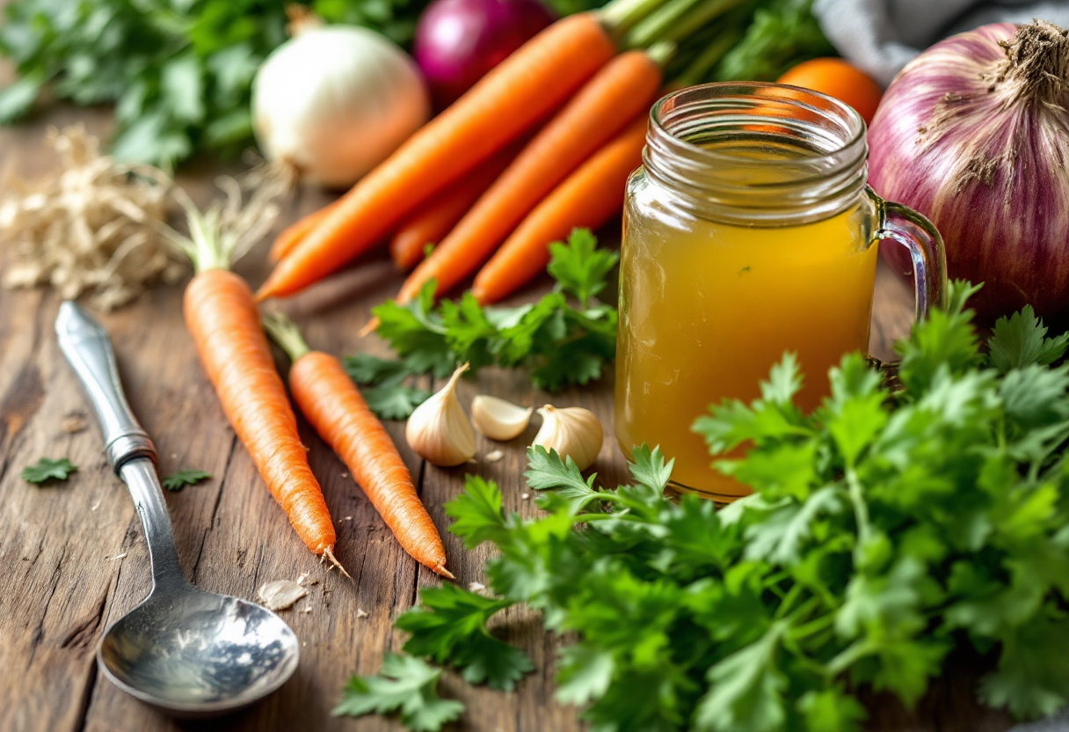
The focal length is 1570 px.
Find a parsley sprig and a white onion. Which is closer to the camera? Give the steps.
Parsley sprig: at (515, 330), depth ≈ 57.7 cm
White onion: at (336, 102), depth ≈ 69.8 cm
Comparison: 57.7 < 69.8
Closer to the camera: parsley sprig
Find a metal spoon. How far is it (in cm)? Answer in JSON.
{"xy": [174, 613], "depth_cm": 49.1}
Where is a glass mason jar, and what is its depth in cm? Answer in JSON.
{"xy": [747, 259], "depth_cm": 48.4}
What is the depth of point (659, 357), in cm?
51.2
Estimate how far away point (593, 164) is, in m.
0.680
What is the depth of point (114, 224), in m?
0.665
